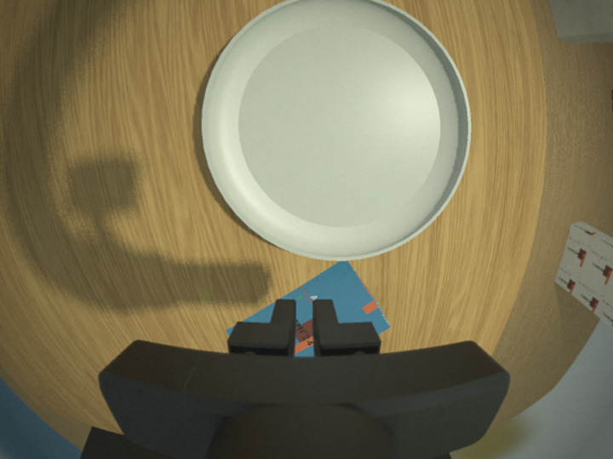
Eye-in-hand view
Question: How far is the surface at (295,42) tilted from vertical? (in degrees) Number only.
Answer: 90

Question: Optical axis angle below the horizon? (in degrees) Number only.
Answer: 67

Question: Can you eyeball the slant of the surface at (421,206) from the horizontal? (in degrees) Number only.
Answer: 25

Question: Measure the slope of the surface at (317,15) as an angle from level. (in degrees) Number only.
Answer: 22

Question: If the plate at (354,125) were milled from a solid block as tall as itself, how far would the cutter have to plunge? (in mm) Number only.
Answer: 11

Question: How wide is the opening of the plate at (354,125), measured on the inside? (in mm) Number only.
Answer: 161

